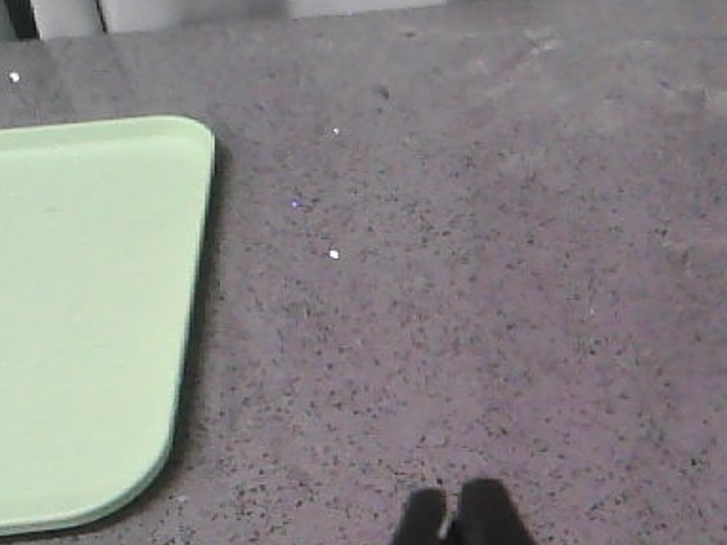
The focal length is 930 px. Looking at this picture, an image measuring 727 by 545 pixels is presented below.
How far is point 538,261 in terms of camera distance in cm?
43.1

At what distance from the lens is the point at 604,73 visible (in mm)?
552

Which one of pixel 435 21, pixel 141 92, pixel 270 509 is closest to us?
pixel 270 509

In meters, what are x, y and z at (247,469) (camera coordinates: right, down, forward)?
(-0.044, 0.075, 0.359)

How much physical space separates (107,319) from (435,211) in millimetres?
163

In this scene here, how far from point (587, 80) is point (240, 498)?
1.090 feet

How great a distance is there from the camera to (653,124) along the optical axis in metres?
0.507

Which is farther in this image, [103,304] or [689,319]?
[103,304]

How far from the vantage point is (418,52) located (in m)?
0.595

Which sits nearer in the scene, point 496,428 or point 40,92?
point 496,428

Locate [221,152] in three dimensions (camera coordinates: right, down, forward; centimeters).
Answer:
(-7.8, -6.5, 52.7)

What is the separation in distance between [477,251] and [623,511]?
0.509ft

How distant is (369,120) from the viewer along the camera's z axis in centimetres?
53.9

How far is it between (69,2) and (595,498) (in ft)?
1.616

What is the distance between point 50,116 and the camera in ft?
1.883

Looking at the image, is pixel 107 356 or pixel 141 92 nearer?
pixel 107 356

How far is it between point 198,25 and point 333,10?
92mm

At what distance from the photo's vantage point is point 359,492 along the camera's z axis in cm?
34.4

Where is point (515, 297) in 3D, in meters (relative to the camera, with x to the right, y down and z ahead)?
(0.068, 0.011, 0.414)

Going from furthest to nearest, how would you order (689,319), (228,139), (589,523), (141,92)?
1. (141,92)
2. (228,139)
3. (689,319)
4. (589,523)

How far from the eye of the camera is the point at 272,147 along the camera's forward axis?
1.727 feet

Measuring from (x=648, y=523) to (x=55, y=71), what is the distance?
46.7cm

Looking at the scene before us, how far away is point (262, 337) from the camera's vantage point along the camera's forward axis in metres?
0.413
